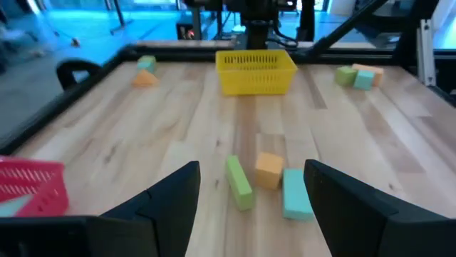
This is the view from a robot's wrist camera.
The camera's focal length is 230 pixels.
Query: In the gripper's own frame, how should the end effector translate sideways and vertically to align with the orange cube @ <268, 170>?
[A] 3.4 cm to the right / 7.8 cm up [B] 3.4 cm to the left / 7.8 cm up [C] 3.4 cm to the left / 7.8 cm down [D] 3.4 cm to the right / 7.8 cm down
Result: [D]
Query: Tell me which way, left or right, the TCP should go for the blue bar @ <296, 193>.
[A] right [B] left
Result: [A]
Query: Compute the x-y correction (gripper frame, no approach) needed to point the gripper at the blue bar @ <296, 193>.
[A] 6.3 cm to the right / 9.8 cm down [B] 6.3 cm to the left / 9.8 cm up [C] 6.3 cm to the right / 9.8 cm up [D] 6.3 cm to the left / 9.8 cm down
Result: [A]
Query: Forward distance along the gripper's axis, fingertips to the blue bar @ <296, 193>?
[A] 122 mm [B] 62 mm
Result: [A]
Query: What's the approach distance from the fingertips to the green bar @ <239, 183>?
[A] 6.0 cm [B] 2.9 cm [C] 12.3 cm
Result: [C]
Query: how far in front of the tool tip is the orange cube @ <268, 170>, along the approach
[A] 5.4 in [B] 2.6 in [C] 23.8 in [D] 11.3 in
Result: [A]
